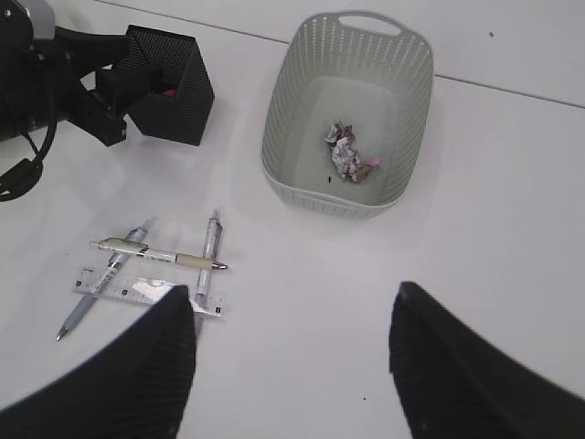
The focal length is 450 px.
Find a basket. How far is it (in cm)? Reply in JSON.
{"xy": [275, 137], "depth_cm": 48.7}
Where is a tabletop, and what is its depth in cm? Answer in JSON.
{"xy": [512, 210], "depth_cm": 51.1}
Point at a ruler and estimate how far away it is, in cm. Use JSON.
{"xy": [147, 291], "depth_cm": 48.0}
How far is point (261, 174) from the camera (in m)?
0.527
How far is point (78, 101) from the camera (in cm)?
36.9
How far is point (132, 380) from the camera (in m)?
0.077
